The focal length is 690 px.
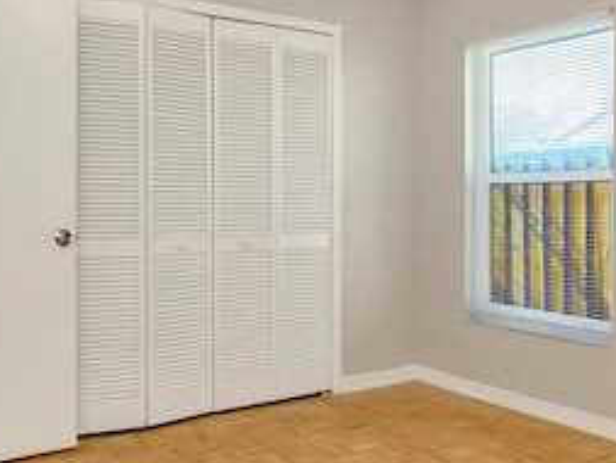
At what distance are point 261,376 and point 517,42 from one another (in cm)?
237

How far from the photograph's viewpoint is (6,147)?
9.39ft

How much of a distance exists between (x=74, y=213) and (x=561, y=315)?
260 centimetres

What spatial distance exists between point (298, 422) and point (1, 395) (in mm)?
1459

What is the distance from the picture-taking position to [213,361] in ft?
12.0

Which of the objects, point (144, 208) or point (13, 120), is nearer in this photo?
point (13, 120)

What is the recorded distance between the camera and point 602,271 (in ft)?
11.8

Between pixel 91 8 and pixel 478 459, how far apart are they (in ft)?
8.93

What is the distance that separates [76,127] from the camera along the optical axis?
123 inches

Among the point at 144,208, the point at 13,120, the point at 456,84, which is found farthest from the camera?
the point at 456,84

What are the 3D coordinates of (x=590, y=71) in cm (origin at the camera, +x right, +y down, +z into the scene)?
(145, -83, 361)

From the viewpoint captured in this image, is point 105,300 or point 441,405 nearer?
point 105,300

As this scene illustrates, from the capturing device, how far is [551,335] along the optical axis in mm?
3697

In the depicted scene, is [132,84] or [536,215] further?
[536,215]

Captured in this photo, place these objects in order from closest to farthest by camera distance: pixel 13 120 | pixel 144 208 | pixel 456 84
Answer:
pixel 13 120 → pixel 144 208 → pixel 456 84

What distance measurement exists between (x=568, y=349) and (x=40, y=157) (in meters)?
2.75

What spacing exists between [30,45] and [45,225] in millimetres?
786

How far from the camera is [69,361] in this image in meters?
3.07

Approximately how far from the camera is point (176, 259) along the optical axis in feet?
11.5

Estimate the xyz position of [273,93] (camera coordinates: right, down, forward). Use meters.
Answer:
(-0.20, -0.77, 3.82)

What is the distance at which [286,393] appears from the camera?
12.9 feet

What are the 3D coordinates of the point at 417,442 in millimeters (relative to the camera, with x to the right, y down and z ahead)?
(506, 988, 3322)

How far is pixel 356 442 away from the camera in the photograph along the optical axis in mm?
3312
